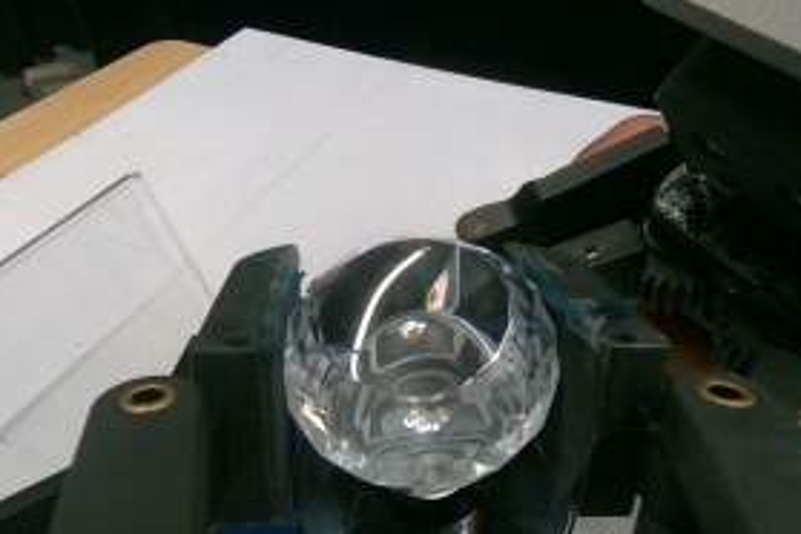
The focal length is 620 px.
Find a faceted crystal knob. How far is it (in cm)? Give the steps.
Position in the image: (420, 363)
Edges: (298, 426), (540, 306)
Size in the image = √((540 − 298)² + (426 − 306)²) = 270 px
Physical size ≈ 4.2 cm
Depth = focal length × physical size / size in the image = 620 × 4.2 / 270 = 9.6 cm
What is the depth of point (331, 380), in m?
0.093
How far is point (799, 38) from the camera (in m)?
0.081
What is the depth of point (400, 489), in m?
0.088
